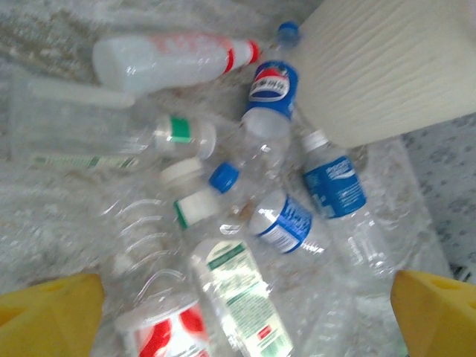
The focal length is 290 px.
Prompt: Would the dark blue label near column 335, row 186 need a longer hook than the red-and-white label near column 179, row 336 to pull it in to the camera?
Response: yes

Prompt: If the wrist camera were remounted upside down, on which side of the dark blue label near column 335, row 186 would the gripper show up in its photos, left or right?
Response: right

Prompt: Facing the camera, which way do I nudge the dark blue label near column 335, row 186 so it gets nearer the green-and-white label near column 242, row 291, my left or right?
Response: right

